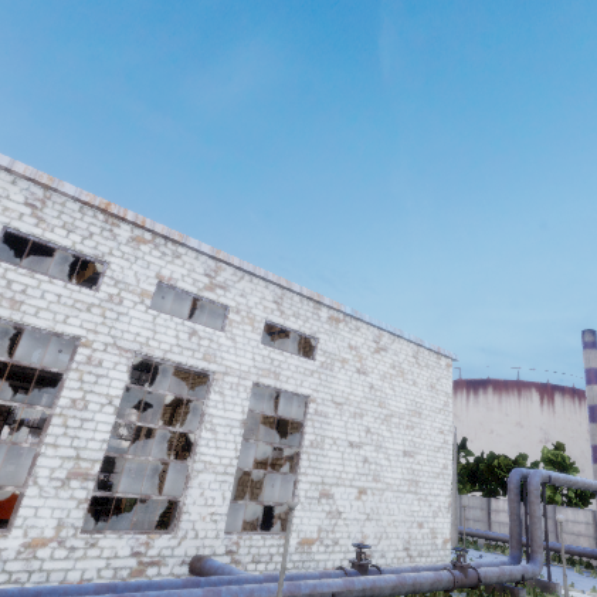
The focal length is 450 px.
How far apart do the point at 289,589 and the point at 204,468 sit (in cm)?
515

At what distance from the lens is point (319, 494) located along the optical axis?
741 inches

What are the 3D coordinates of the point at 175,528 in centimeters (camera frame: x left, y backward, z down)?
(376, -1542, 723)

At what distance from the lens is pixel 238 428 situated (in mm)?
17206

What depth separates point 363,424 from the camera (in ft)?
69.0

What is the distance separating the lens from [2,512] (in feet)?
79.9

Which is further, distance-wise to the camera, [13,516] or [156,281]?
[156,281]

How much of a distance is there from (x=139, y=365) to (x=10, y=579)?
71.4 ft

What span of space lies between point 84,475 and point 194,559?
4398mm

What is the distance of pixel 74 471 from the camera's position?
13.9 meters

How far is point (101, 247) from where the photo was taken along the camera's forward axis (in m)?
15.5

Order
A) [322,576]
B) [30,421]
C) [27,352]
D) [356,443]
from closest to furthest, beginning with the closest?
[322,576], [356,443], [27,352], [30,421]

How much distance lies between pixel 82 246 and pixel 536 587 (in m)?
22.8

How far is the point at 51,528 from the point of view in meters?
13.4

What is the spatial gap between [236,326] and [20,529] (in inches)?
329

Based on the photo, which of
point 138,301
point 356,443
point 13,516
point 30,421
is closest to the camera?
point 13,516

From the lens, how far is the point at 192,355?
54.6ft

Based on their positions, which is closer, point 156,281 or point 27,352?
point 156,281

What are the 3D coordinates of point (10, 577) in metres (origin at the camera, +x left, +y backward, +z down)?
(7.01, -12.73, 6.91)

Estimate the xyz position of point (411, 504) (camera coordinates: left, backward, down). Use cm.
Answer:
(-561, -2198, 991)

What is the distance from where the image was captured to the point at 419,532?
21907mm

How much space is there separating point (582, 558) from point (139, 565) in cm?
3324
